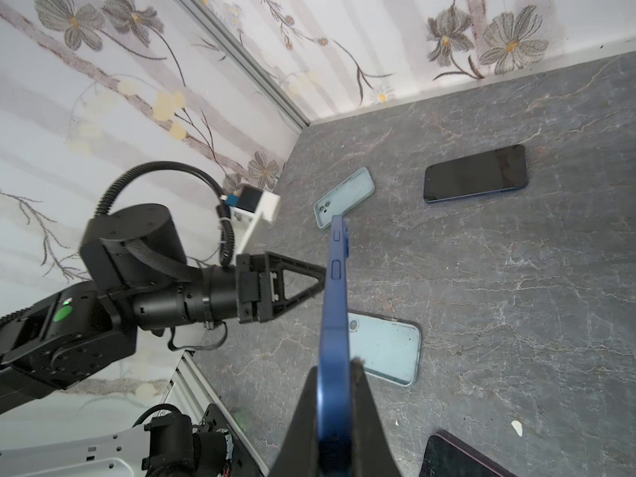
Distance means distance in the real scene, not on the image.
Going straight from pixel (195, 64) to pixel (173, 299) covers 63.4 centimeters.
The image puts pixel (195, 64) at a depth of 68.5 centimeters.
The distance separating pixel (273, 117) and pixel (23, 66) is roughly 51.8 centimeters.
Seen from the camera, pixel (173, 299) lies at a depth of 28.8 centimeters.
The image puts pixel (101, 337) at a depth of 25.9 centimeters.
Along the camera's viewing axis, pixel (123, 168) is 62.9 centimeters out.
